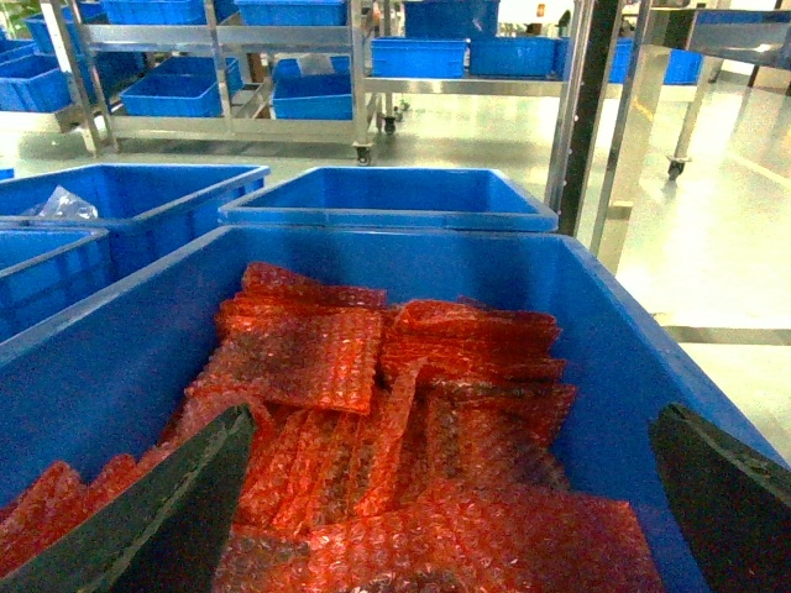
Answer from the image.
Question: For the large blue bin at (105, 404), what's the left/right correction for the gripper? In centimeters, please.
Answer: 19.4 centimetres left

Question: Tell me the distance from the viewpoint to the large blue bin at (105, 404). In centimeters, please.
Answer: About 30.2 centimetres

